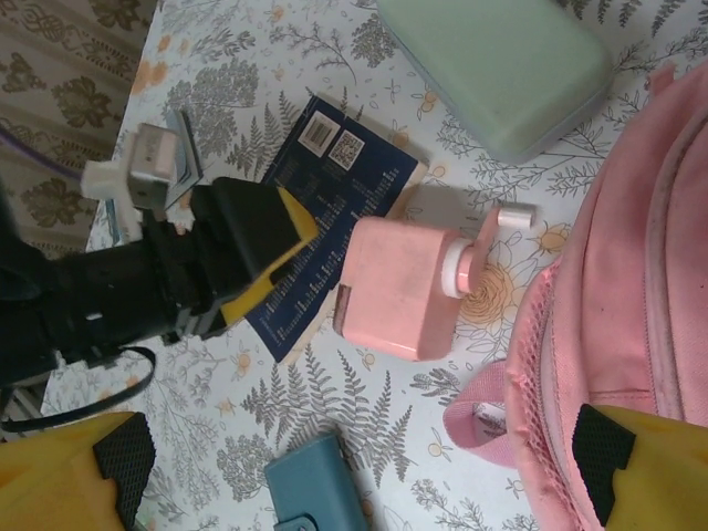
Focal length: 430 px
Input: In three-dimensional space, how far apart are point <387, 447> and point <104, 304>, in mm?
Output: 196
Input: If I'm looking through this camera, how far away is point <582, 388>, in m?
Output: 0.164
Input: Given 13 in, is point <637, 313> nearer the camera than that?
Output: yes
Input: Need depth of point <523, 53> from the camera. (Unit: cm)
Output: 23.2
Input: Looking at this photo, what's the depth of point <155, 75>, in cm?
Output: 52.1
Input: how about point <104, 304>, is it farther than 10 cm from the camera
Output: yes
